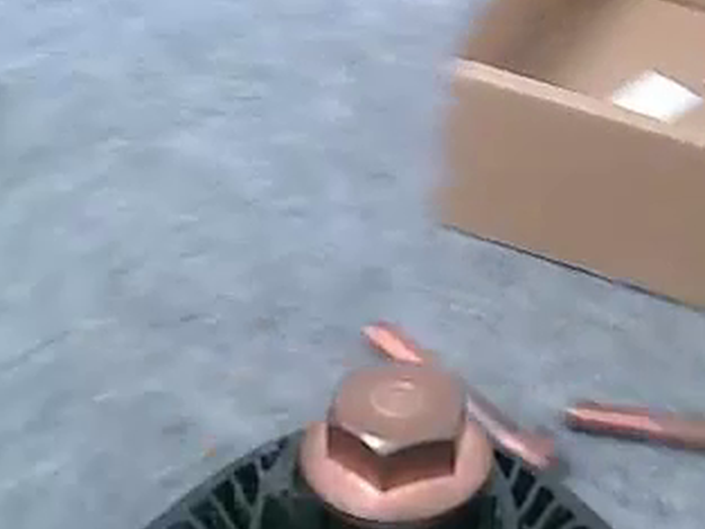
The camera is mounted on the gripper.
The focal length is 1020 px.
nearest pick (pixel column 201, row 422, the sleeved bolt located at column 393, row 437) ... sleeved bolt located at column 393, row 437
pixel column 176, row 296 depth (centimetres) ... 32.2
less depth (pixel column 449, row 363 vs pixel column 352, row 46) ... pixel column 449, row 363
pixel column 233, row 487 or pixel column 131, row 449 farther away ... pixel column 131, row 449
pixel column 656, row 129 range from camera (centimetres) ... 28.1
